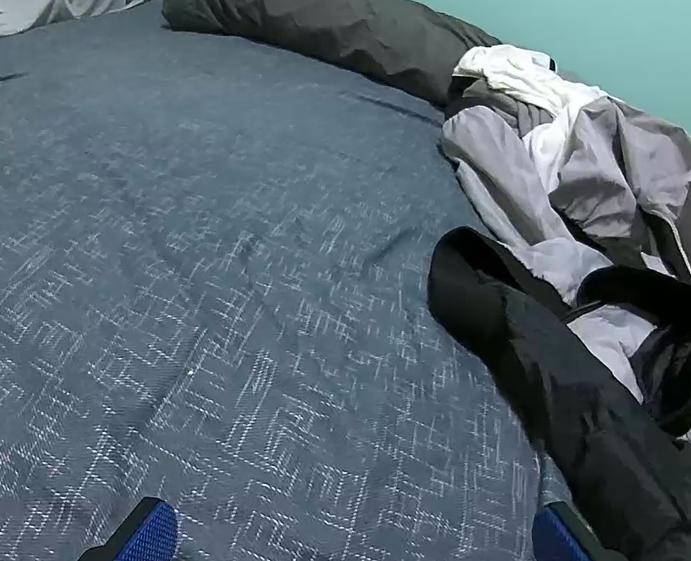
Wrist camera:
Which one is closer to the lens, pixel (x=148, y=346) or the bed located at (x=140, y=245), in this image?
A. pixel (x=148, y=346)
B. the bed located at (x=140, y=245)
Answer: A
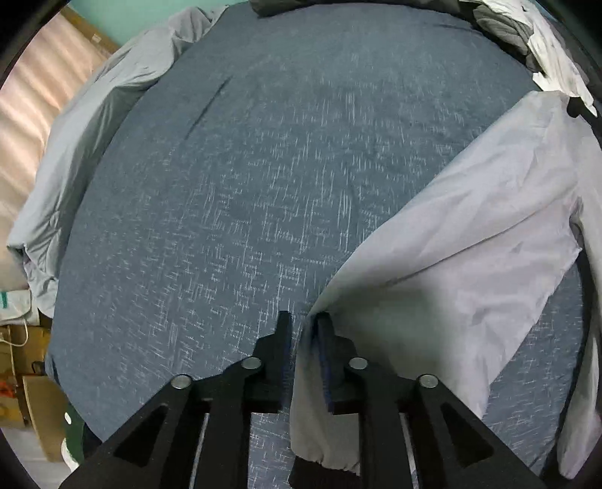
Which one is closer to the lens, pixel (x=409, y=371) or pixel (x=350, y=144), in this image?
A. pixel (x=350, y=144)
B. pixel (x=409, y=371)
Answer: B
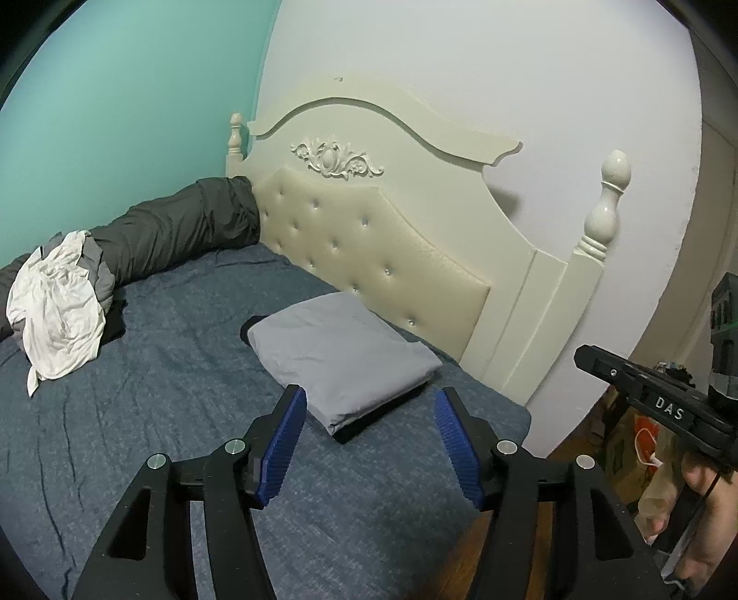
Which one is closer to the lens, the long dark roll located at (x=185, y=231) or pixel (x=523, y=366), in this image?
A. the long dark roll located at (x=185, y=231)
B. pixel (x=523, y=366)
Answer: B
